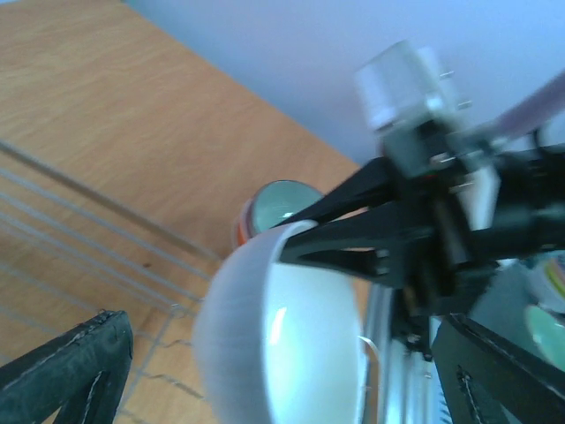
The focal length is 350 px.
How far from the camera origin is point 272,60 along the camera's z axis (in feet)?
2.312

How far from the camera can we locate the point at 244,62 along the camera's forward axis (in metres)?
0.724

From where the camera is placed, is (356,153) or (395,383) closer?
(395,383)

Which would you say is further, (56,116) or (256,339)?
(56,116)

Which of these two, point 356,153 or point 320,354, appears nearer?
point 320,354

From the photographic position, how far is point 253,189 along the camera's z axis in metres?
0.540

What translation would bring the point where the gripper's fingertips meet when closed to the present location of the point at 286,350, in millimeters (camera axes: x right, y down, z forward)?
(4, 56, 125)

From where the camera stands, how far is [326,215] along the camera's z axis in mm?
196

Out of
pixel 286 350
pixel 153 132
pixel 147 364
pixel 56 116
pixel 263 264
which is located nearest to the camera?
pixel 263 264

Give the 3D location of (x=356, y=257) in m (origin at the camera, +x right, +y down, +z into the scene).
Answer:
(0.047, 0.030, 0.212)

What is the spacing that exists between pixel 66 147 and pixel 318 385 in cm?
40.5

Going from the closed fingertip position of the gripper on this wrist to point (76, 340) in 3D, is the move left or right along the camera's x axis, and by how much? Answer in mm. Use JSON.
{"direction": "left", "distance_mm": 44}

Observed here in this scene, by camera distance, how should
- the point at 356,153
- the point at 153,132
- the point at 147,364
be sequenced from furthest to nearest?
the point at 356,153
the point at 153,132
the point at 147,364

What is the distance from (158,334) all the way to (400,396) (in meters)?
0.315

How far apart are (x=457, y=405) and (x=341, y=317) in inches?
5.64

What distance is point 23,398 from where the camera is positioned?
0.058m

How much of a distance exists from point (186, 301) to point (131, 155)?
0.216 meters

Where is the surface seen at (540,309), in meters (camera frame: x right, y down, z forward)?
(0.528, 0.203, 0.693)

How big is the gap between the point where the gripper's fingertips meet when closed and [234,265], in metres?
0.069

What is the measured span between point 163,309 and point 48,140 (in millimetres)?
254

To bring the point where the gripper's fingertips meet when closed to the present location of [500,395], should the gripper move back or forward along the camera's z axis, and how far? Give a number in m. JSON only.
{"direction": "back", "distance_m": 0.028}

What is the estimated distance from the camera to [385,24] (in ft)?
1.993

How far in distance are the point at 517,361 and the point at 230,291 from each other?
4.19 inches

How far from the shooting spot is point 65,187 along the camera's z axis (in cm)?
39.6

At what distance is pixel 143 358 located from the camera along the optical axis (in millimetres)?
332

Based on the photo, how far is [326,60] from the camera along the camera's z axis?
675mm

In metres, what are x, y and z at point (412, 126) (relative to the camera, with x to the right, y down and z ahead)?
(0.047, -0.029, 0.121)
